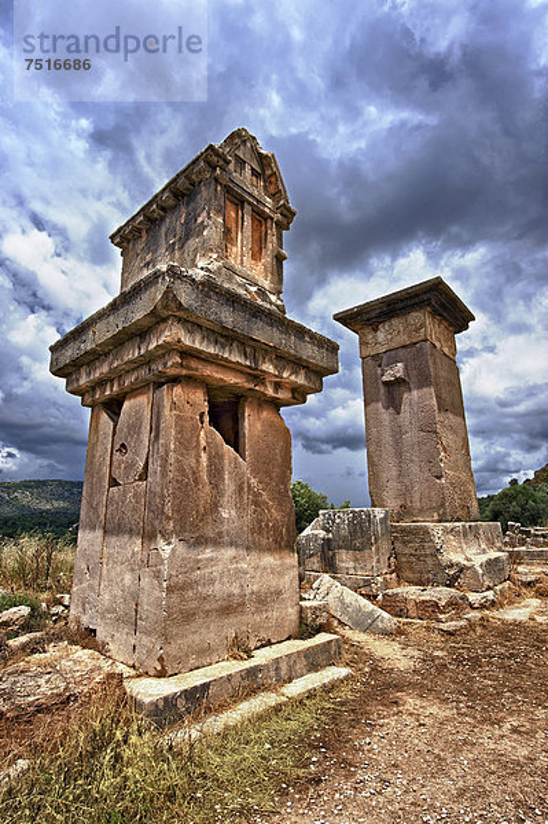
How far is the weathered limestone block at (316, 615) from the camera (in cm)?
338.9
